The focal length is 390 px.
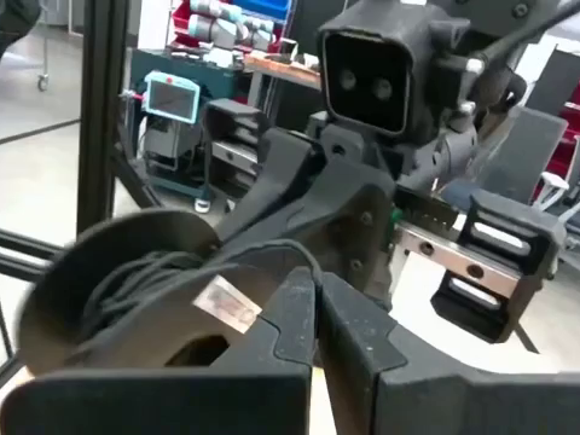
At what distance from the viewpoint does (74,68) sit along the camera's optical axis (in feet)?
16.220

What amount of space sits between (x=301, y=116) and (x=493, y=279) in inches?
126.40

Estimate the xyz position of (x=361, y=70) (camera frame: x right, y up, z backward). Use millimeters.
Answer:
(30, 61, -163)

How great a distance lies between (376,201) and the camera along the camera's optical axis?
0.146 meters

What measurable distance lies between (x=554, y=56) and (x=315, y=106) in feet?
8.025

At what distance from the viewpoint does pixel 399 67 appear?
0.152 meters

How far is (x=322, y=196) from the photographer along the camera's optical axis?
5.72 inches

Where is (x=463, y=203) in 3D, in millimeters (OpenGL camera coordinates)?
(67, 5, -153)

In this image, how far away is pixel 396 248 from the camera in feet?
0.545

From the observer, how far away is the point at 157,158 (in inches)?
98.50

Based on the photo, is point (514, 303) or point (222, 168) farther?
point (222, 168)

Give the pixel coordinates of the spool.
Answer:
(121, 296)

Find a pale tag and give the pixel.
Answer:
(225, 301)

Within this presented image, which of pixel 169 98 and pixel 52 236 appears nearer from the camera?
pixel 52 236

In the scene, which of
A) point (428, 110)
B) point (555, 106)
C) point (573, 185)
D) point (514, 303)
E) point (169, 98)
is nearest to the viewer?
point (514, 303)

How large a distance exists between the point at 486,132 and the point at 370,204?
13.3 centimetres

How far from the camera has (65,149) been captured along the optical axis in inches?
109.26

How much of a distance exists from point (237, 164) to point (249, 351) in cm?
16.2

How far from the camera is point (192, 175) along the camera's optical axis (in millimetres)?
2542
